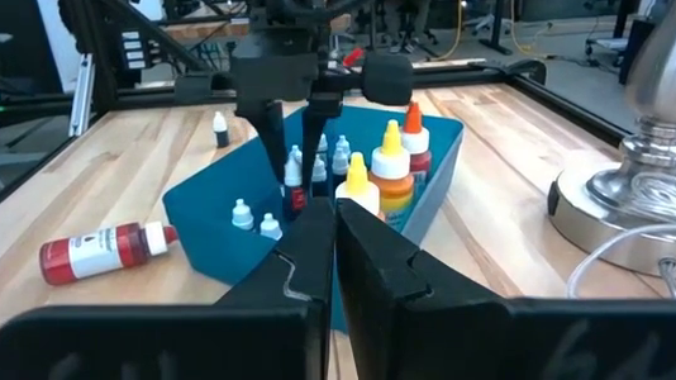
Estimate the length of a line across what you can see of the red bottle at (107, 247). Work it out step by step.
Physical size: about 3.4 cm
Opposite edges: (103, 229), (113, 270)
Apparent size = sqrt((113 - 103)^2 + (270 - 229)^2) = 42 px
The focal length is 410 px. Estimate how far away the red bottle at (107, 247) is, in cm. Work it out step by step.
Depth = focal length * physical size / apparent size = 410 * 3.4 / 42 = 33.2 cm
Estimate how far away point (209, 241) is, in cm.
30.3
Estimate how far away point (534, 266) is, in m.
0.318
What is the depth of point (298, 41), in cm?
26.1
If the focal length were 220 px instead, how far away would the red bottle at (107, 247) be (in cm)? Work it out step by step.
Depth = focal length * physical size / apparent size = 220 * 3.4 / 42 = 17.8 cm
